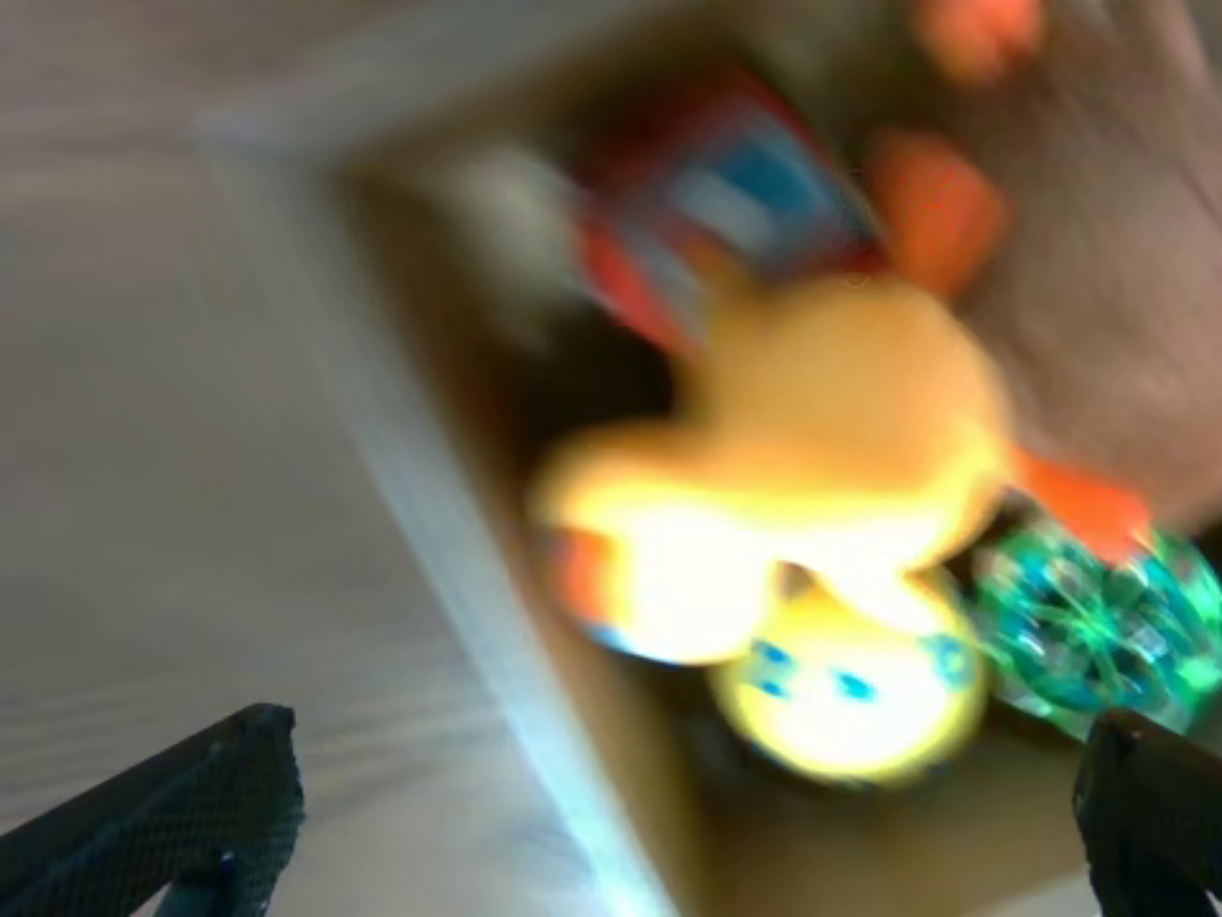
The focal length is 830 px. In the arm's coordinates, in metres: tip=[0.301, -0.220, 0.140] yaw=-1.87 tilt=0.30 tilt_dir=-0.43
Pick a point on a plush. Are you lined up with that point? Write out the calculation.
Plush: pixel (1164, 314)
Going straight down, the gripper lands at: (656, 553)
Gap right in the picture ≈ 0.106 m
Gap up in the picture ≈ 0.053 m
Picture right, in the arm's axes = (cos(yaw), sin(yaw)) = (cos(-1.87), sin(-1.87)) = (-0.295, -0.956)
Picture up, in the arm's axes = (-sin(yaw), cos(yaw)) = (0.956, -0.295)
Move = gap right × picture right + gap up × picture up = 0.106 × (-0.295, -0.956) + 0.053 × (0.956, -0.295) = (0.019, -0.117) m
Target = tip + move = (0.301, -0.220) + (0.019, -0.117) = (0.320, -0.337) m
Distance to move = √(0.019² + (-0.117)²) = 0.119 m
Lined up (within 0.02 m)? 0.119 ≥ 0.02, so no
